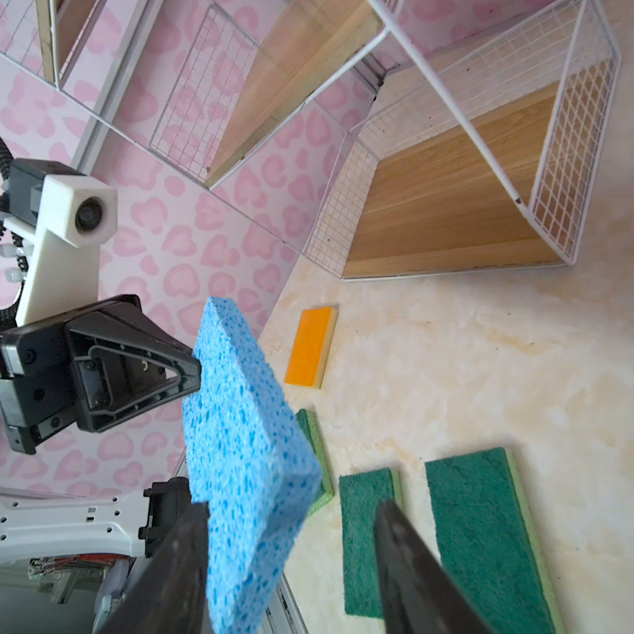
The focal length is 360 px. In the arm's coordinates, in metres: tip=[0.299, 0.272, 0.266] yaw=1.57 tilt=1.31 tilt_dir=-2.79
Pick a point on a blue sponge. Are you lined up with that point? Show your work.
Blue sponge: pixel (251, 460)
Where the gripper would land if lowered straight down: (618, 571)
Error right in the image ~ -0.019 m
Error up in the image ~ 0.020 m
Image right, in the arm's axes = (cos(yaw), sin(yaw)) = (cos(1.57), sin(1.57)) = (0.001, 1.000)
Image up, in the arm's axes = (-sin(yaw), cos(yaw)) = (-1.000, 0.001)
Move = error right * image right + error up * image up = -0.019 * (0.001, 1.000) + 0.020 * (-1.000, 0.001) = (-0.020, -0.019) m
Target = tip + move = (0.299, 0.272) + (-0.020, -0.019) = (0.279, 0.253) m
Length of the move = sqrt((-0.020)**2 + (-0.019)**2) = 0.028 m
Lined up (within 0.02 m)? 0.028 >= 0.02, so no
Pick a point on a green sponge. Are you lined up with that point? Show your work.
Green sponge: pixel (487, 542)
Where the gripper would land if lowered straight down: (618, 571)
Error right in the image ~ -0.066 m
Error up in the image ~ 0.021 m
Image right, in the arm's axes = (cos(yaw), sin(yaw)) = (cos(1.57), sin(1.57)) = (0.001, 1.000)
Image up, in the arm's axes = (-sin(yaw), cos(yaw)) = (-1.000, 0.001)
Move = error right * image right + error up * image up = -0.066 * (0.001, 1.000) + 0.021 * (-1.000, 0.001) = (-0.021, -0.066) m
Target = tip + move = (0.299, 0.272) + (-0.021, -0.066) = (0.278, 0.206) m
Length of the move = sqrt((-0.021)**2 + (-0.066)**2) = 0.069 m
Lined up (within 0.02 m)? 0.069 >= 0.02, so no
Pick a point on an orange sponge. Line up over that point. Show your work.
Orange sponge: pixel (311, 344)
Where the gripper would land if lowered straight down: (618, 571)
Error right in the image ~ -0.246 m
Error up in the image ~ 0.284 m
Image right, in the arm's axes = (cos(yaw), sin(yaw)) = (cos(1.57), sin(1.57)) = (0.001, 1.000)
Image up, in the arm's axes = (-sin(yaw), cos(yaw)) = (-1.000, 0.001)
Move = error right * image right + error up * image up = -0.246 * (0.001, 1.000) + 0.284 * (-1.000, 0.001) = (-0.284, -0.246) m
Target = tip + move = (0.299, 0.272) + (-0.284, -0.246) = (0.015, 0.026) m
Length of the move = sqrt((-0.284)**2 + (-0.246)**2) = 0.376 m
Lined up to begin with (within 0.02 m)? 0.376 >= 0.02, so no
